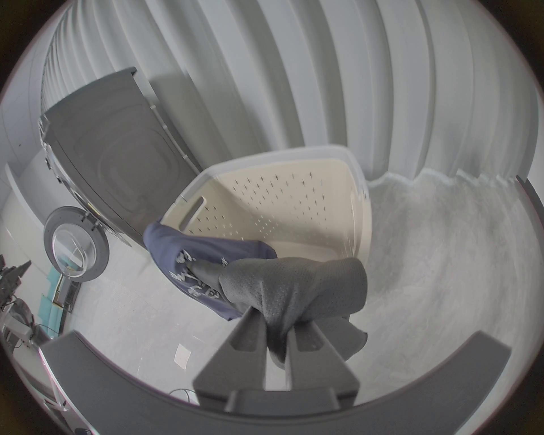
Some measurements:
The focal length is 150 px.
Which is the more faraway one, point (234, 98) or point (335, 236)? point (234, 98)
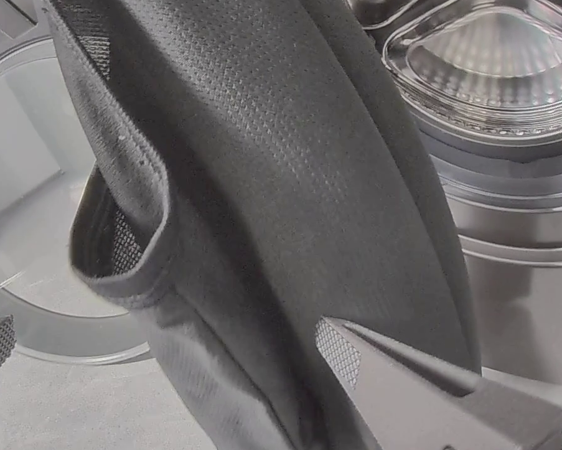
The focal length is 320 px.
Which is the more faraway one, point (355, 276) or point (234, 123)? point (355, 276)
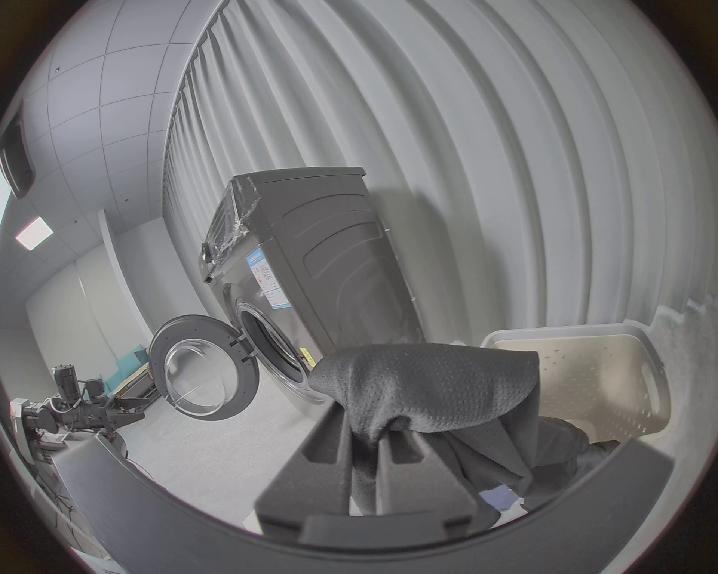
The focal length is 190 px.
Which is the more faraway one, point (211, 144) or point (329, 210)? point (211, 144)
